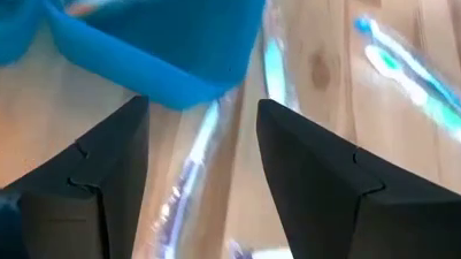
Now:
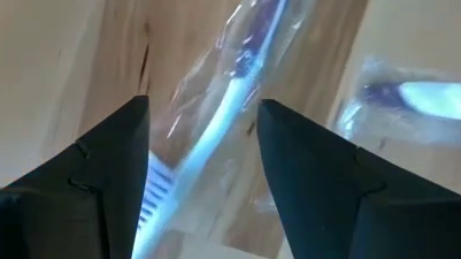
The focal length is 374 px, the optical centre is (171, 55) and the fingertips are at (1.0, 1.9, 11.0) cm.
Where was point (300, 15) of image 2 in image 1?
[190, 220]
